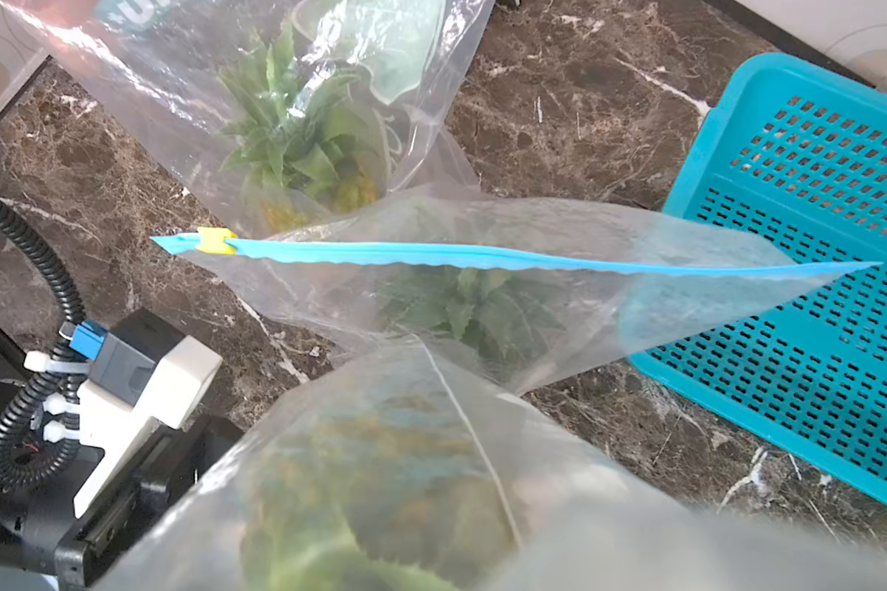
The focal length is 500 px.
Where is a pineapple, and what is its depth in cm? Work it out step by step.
Position in the image: (311, 139)
Endpoints: (231, 154), (353, 101)
Span in the image = √((353 - 231)² + (154 - 101)²) = 133 px
Actual span ≈ 8.3 cm
Depth = focal length · actual span / span in the image = 500 · 8.3 / 133 = 31.2 cm
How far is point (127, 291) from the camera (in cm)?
51.5
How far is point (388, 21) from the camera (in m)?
0.27
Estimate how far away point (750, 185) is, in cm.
47.0
